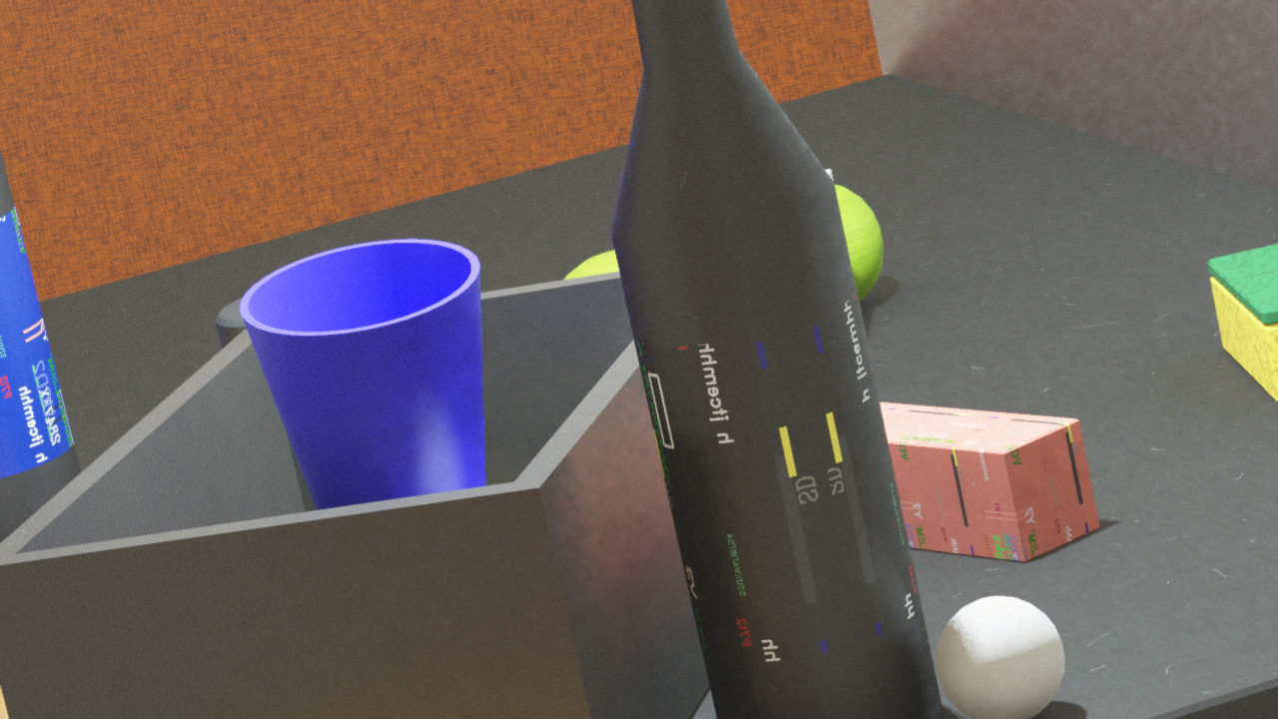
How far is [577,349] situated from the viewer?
5.787 ft

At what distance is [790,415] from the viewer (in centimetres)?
149.5

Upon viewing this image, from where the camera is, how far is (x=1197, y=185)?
225.9cm

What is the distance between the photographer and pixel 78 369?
2396 mm

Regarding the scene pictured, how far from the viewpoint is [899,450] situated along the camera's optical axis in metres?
1.738

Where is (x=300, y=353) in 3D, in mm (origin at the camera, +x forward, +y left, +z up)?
(1604, 119, 2)

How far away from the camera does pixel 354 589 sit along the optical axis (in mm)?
1495

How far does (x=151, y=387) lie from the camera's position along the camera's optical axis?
231.6cm

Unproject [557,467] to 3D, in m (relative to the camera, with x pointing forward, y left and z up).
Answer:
(1.493, 0.027, -0.035)

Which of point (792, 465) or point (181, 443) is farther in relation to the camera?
point (181, 443)

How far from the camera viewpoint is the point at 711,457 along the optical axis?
1.503 m

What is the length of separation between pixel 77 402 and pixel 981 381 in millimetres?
552

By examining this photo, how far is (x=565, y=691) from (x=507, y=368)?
0.304m

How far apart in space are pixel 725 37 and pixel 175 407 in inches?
12.20

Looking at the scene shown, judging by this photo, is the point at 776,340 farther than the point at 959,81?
No

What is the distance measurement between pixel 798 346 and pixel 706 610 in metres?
0.100

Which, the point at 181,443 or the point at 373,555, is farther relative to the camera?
the point at 181,443
